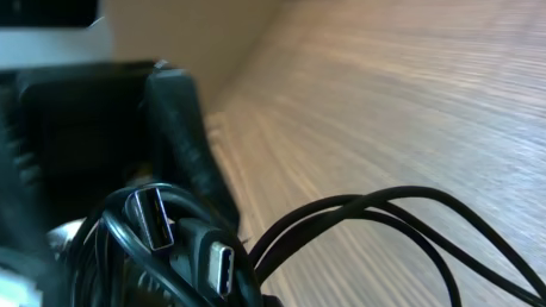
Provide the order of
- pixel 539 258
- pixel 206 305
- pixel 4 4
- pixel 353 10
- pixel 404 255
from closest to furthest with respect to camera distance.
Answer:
1. pixel 206 305
2. pixel 4 4
3. pixel 539 258
4. pixel 404 255
5. pixel 353 10

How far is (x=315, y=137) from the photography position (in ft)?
1.51

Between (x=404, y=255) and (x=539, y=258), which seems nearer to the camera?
(x=539, y=258)

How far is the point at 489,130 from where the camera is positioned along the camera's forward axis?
0.28 metres

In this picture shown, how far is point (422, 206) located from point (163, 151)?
0.678 feet

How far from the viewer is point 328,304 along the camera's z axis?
0.996ft

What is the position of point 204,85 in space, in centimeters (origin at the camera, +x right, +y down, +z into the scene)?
(-15.9, -15.8, 89.2)

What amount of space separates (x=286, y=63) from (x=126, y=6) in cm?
37.7

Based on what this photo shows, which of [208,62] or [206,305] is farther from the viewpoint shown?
[208,62]

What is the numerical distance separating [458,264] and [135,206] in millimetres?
216

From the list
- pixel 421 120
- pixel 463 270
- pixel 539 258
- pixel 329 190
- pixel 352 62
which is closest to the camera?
pixel 539 258

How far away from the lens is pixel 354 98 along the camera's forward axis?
0.44 m

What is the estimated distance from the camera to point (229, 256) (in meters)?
0.08

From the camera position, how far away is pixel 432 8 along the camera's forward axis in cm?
41.4

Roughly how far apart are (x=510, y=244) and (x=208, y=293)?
0.21 metres

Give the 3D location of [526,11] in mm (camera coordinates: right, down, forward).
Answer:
(193, -109, 315)

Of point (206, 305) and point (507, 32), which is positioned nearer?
point (206, 305)

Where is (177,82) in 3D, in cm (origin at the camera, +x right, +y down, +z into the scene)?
(-3.9, -2.9, 15.7)

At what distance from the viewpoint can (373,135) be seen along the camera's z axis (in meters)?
0.38

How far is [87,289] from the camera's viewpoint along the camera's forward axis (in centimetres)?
10.3

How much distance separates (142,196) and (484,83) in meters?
0.29

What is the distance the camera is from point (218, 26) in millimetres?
858

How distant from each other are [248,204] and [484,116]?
29.4cm
